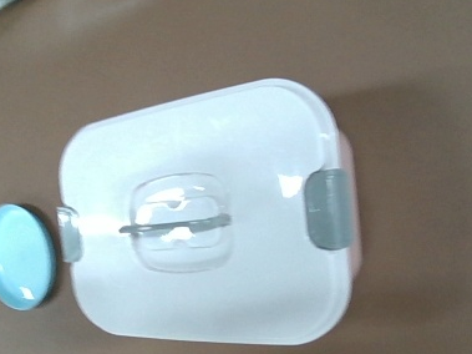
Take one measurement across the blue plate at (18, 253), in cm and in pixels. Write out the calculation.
Real span ≈ 18.2 cm
Opposite edges: (17, 206), (17, 309)
Span in the image = 309 - 206 = 103 px
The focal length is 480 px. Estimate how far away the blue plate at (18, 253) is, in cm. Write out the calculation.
Distance = focal length × real span / span in the image = 480 × 18.2 / 103 = 84.8 cm
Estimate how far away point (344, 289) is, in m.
0.413
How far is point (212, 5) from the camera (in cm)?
60.5
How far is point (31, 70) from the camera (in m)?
0.784
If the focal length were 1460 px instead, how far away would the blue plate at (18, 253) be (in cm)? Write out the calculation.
Distance = focal length × real span / span in the image = 1460 × 18.2 / 103 = 258.0 cm
